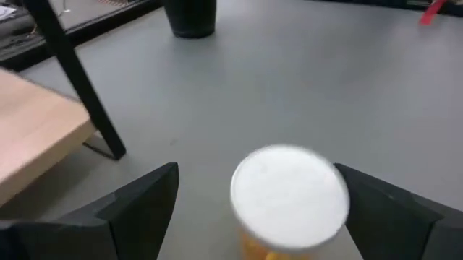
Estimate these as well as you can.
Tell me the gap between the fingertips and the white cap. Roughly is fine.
About 3 centimeters
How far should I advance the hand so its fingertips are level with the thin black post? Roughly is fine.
About 4 centimeters
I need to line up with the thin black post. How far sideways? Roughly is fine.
Left: 10 centimeters
